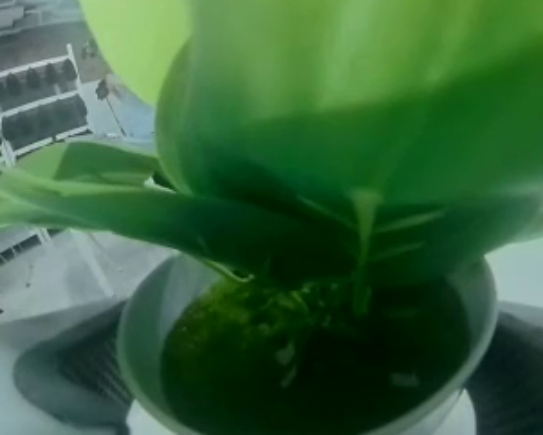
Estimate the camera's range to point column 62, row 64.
Close to 235.3 cm.
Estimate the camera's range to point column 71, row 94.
Close to 253.7 cm.
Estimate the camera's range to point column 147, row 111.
Close to 163.0 cm.
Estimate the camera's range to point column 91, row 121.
Close to 276.3 cm.
